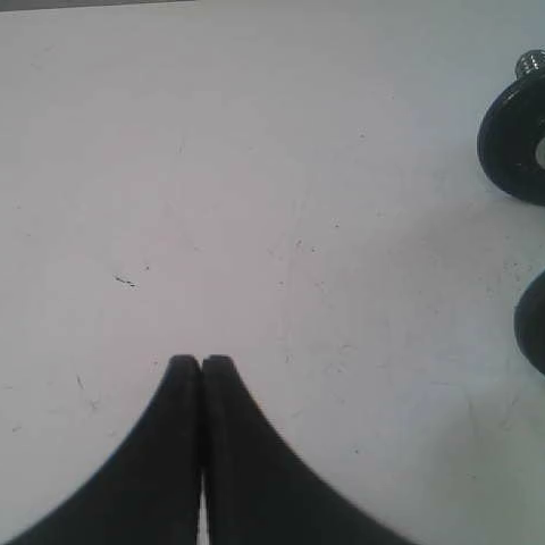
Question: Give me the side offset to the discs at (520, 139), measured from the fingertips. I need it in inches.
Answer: Right 7.6 in.

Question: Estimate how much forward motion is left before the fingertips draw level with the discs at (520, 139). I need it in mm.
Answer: ~235 mm.

